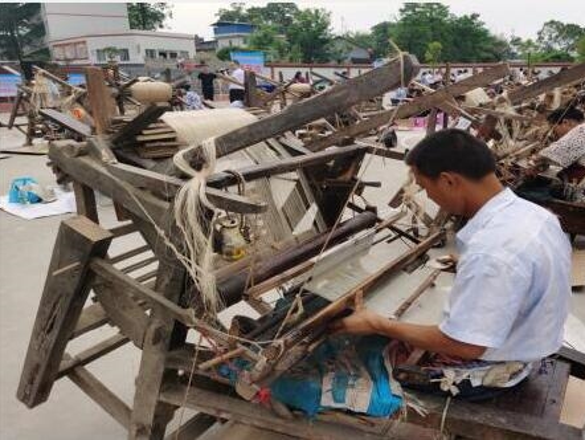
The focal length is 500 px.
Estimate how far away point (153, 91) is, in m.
3.318
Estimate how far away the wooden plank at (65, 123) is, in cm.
263.1
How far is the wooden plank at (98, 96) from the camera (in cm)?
252.9
